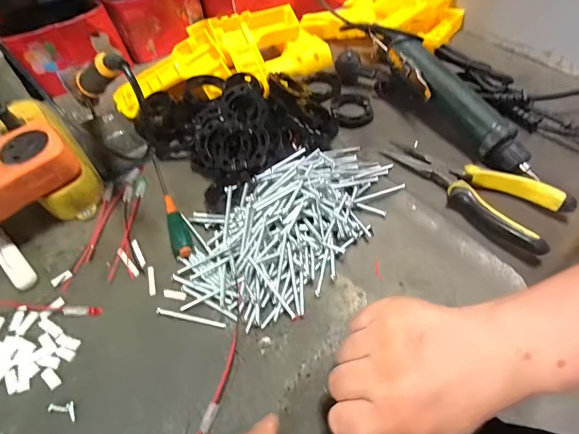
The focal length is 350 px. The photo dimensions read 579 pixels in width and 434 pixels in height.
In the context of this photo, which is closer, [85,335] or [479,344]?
[479,344]

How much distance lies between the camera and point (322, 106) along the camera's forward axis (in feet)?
1.46

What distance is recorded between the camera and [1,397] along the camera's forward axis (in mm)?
275

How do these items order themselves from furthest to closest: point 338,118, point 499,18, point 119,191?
point 499,18 → point 338,118 → point 119,191

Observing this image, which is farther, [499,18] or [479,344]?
[499,18]

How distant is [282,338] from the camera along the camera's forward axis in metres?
0.28

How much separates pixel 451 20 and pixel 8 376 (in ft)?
2.26

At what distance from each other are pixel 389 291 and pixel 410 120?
0.24 meters

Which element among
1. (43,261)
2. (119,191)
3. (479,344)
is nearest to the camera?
(479,344)

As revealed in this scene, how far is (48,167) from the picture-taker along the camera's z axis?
328 millimetres

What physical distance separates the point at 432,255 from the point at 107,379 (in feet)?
0.94

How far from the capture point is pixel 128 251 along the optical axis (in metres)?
0.34

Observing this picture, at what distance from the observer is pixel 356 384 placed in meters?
0.21

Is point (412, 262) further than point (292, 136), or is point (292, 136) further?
point (292, 136)

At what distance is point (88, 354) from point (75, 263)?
92 mm

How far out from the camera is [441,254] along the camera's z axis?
0.32 m

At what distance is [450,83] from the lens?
0.39 metres

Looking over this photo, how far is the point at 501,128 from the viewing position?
35.7cm

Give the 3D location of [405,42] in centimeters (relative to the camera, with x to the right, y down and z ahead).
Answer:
(14.0, -21.1, 41.5)

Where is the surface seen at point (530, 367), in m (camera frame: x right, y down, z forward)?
(0.138, 0.086, 0.191)

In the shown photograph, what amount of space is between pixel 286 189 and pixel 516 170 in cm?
24.1

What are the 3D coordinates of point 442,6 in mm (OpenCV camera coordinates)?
(236, -324, 526)

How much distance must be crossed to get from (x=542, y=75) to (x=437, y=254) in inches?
14.84
